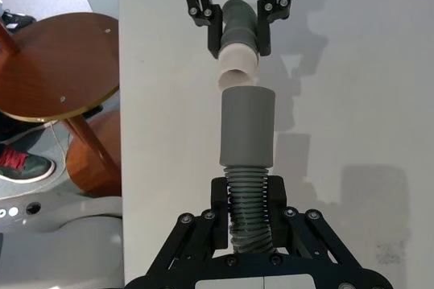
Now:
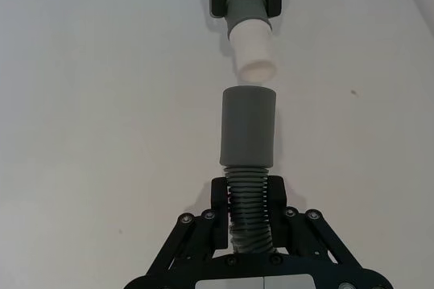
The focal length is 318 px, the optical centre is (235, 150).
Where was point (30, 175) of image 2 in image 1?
[156, 192]
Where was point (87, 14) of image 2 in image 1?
[189, 75]
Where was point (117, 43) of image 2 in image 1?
[211, 91]
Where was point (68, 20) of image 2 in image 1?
[176, 82]
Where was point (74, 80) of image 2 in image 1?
[183, 122]
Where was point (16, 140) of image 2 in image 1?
[147, 168]
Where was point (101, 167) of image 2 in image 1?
[205, 182]
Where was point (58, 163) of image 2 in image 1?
[174, 181]
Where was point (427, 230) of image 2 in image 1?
out of view
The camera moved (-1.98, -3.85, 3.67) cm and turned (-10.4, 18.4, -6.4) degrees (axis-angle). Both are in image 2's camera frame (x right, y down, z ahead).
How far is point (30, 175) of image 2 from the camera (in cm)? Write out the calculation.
Match in image 1: (156, 192)
Lens distortion: small
With the camera's turn undone = (156, 192) rotated by (10.4, -18.4, 6.4) degrees = (33, 119)
Parallax in y = 119 - 175 = -56 px
Pixels from centre = 119 - 150 = -31 px
Depth = (focal length · move down - pixels from centre · move ahead) / parallax = (318 · (-3.85) - (-31) · 3.67) / (-56) = (-1224.3 - (-113.77)) / (-56) = -1110.53 / (-56) = 19.8 cm
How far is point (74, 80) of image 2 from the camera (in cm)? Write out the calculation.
Match in image 1: (183, 122)
Lens distortion: small
With the camera's turn undone = (183, 122) rotated by (10.4, -18.4, 6.4) degrees = (71, 42)
Parallax in y = 42 - 80 = -38 px
Pixels from centre = 42 - 150 = -108 px
Depth = (focal length · move down - pixels from centre · move ahead) / parallax = (318 · (-3.85) - (-108) · 3.67) / (-38) = (-1224.3 - (-396.36)) / (-38) = -827.94 / (-38) = 21.8 cm
